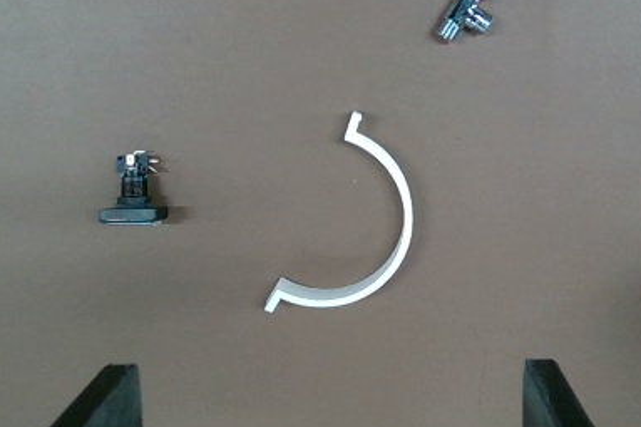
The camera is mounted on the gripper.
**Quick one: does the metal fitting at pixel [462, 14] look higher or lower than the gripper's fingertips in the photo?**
Higher

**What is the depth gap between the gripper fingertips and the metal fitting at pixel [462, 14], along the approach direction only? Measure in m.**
About 0.402 meters

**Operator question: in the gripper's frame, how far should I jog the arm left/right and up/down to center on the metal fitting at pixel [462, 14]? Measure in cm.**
Right by 8.3 centimeters, then up by 12.7 centimeters

